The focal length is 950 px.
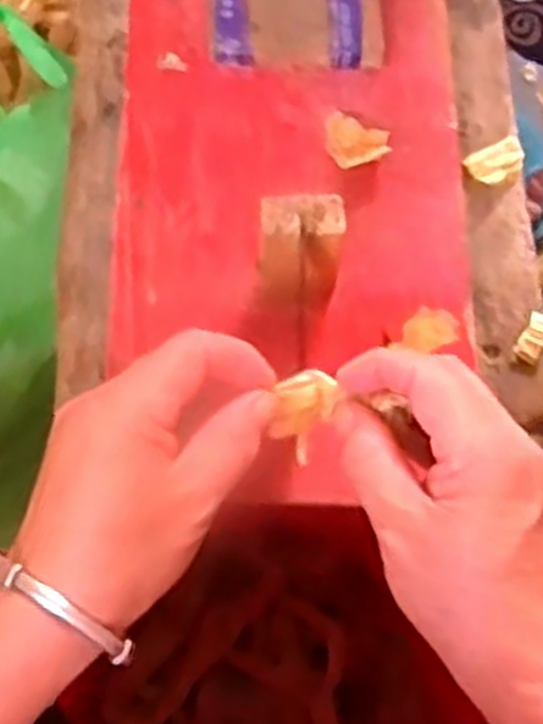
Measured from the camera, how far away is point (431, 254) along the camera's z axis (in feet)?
1.47

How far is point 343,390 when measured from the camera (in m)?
0.36

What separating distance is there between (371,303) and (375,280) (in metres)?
0.01

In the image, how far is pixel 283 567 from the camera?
46.7 cm

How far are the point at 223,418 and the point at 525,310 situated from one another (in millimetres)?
180

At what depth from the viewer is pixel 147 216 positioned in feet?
1.47

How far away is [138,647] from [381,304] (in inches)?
7.69

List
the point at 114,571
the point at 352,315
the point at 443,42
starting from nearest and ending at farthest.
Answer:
1. the point at 114,571
2. the point at 352,315
3. the point at 443,42

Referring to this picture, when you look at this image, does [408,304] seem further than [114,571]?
Yes

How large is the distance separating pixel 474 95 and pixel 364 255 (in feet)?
0.38

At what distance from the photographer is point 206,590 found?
465 millimetres

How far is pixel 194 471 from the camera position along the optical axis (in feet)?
1.07

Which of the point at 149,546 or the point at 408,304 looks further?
the point at 408,304

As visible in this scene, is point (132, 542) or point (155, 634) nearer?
point (132, 542)

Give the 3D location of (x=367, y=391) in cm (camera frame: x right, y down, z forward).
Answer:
(3.6, 1.1, 36.0)

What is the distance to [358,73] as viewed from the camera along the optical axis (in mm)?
473

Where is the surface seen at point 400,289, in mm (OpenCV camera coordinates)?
(60, -34, 444)

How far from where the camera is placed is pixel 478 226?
1.516 feet

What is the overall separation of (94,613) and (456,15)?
0.36 metres

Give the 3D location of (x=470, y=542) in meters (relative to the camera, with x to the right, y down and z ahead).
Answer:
(0.065, 0.059, 0.323)

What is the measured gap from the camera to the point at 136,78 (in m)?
0.47

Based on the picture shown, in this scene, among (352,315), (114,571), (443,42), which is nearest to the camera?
(114,571)

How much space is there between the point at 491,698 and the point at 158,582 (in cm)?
11.3
